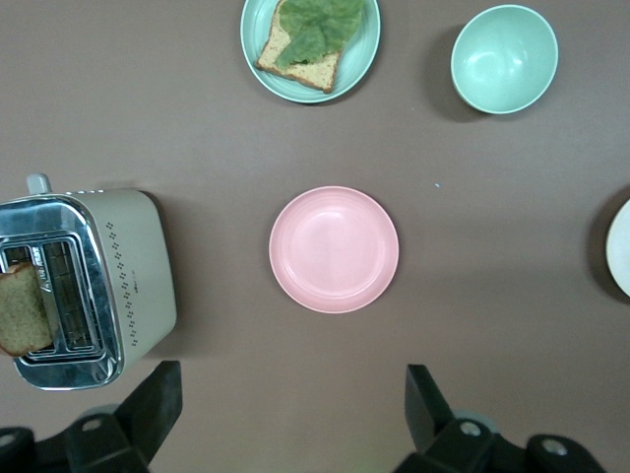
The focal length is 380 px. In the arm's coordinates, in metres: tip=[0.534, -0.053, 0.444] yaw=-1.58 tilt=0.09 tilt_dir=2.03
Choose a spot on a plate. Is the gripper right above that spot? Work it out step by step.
Plate: at (333, 241)
Going straight down, the gripper lands at: (334, 243)
Gap right in the picture ≈ -0.001 m
Gap up in the picture ≈ 0.002 m
Picture right, in the arm's axes = (cos(yaw), sin(yaw)) = (cos(-1.58), sin(-1.58)) = (-0.009, -1.000)
Picture up, in the arm's axes = (-sin(yaw), cos(yaw)) = (1.000, -0.009)
Move = gap right × picture right + gap up × picture up = -0.001 × (-0.009, -1.000) + 0.002 × (1.000, -0.009) = (0.002, 0.001) m
Target = tip + move = (0.534, -0.053) + (0.002, 0.001) = (0.536, -0.052) m
Distance to move = √(0.002² + 0.001²) = 0.002 m
Lined up (within 0.02 m)? 0.002 < 0.02, so yes
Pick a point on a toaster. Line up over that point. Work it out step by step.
Toaster: at (94, 245)
Going straight down, the gripper lands at: (334, 243)
Gap right in the picture ≈ -0.281 m
Gap up in the picture ≈ 0.023 m
Picture right, in the arm's axes = (cos(yaw), sin(yaw)) = (cos(-1.58), sin(-1.58)) = (-0.009, -1.000)
Picture up, in the arm's axes = (-sin(yaw), cos(yaw)) = (1.000, -0.009)
Move = gap right × picture right + gap up × picture up = -0.281 × (-0.009, -1.000) + 0.023 × (1.000, -0.009) = (0.026, 0.281) m
Target = tip + move = (0.534, -0.053) + (0.026, 0.281) = (0.560, 0.228) m
Distance to move = √(0.026² + 0.281²) = 0.282 m
Already lined up (within 0.02 m)? 0.282 ≥ 0.02, so no
